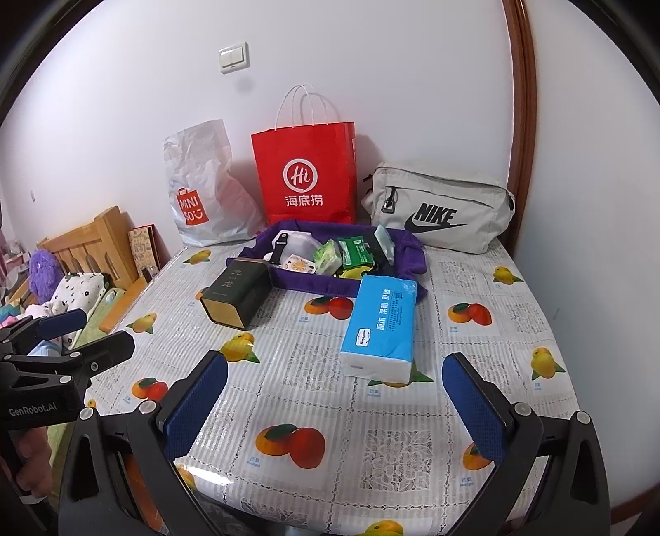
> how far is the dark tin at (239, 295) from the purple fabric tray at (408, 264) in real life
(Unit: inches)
It's about 12 in.
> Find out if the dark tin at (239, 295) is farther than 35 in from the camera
No.
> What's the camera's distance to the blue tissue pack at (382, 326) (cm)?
Maybe 32 cm.
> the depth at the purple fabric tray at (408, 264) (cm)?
About 46 cm.
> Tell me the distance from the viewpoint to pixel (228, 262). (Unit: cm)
49 cm from the camera.
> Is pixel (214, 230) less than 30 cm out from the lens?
No.
